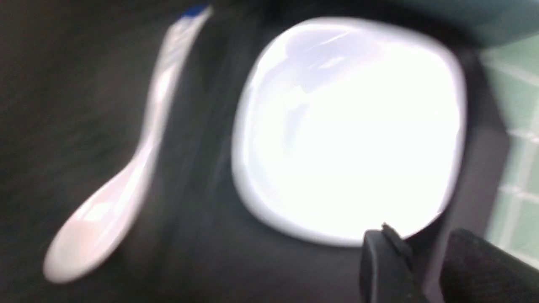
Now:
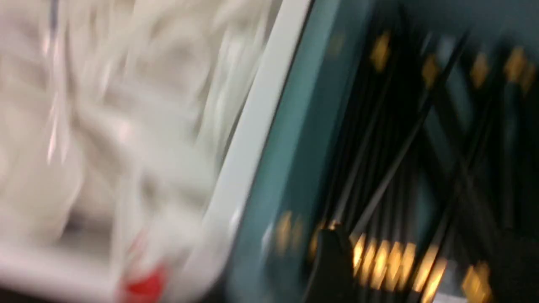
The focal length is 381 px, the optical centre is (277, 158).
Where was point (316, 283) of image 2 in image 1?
on the gripper
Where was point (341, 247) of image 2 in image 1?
on the gripper
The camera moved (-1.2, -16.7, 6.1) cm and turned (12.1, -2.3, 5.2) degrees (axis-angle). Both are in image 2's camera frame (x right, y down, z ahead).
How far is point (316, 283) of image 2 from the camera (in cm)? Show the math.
Match in image 1: it moves with the camera, so can't triangulate
Depth ≈ 8.5 cm
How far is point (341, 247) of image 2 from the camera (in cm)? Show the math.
Match in image 1: it moves with the camera, so can't triangulate
Depth ≈ 9.9 cm
